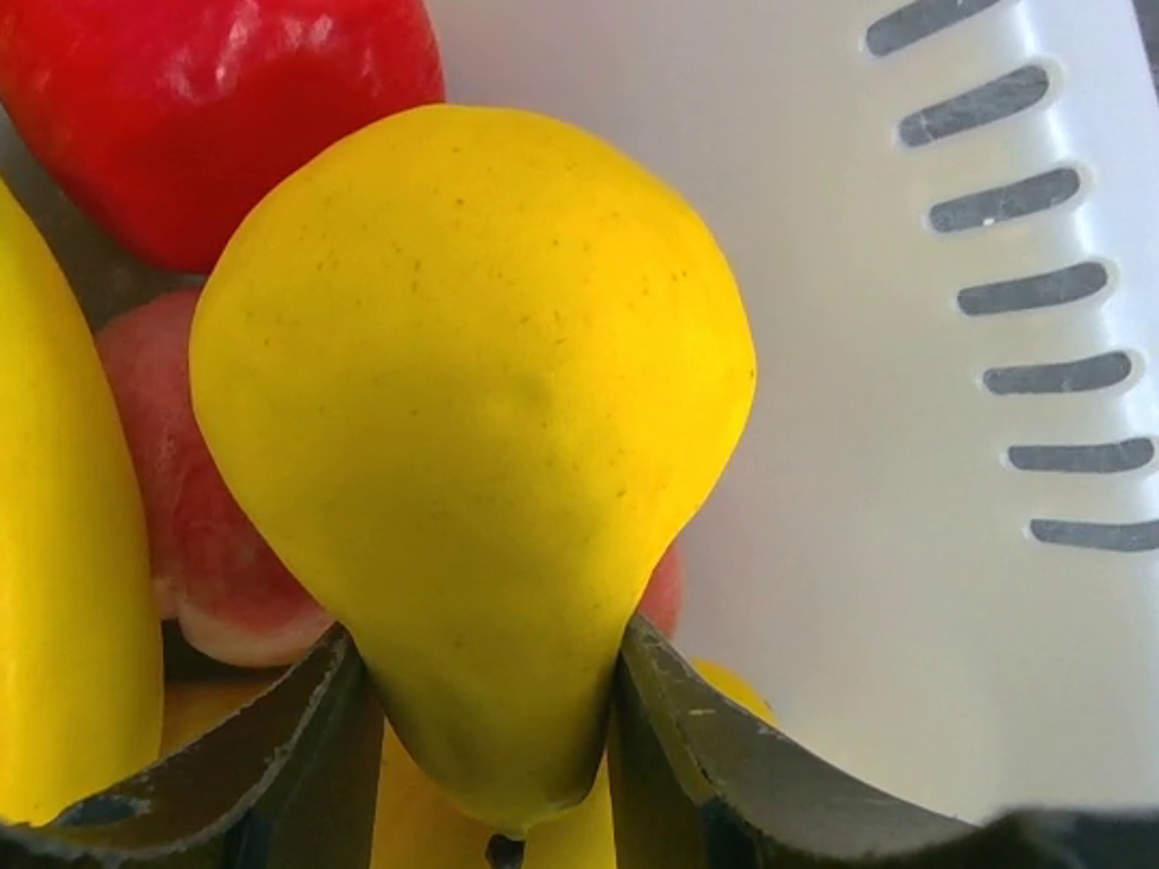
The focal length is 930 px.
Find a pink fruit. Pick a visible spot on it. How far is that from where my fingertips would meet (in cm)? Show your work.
Where the fingertips would meet: at (496, 629), depth ≈ 14.9 cm
Pink fruit: at (250, 616), depth ≈ 15.2 cm
Forward = object depth − fingertip depth = 15.2 − 14.9 = 0.3 cm
Right of the fingertips ≈ -4.0 cm
Down from the fingertips ≈ -0.2 cm
Straight-line distance = √(forward² + right² + down²) = √(0.3² + (-4.0)² + (-0.2)²) = 4.0 cm
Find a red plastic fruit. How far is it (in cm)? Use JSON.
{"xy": [174, 93], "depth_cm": 14.0}
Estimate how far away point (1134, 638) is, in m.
0.12
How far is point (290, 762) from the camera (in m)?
0.09
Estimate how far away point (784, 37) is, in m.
0.12
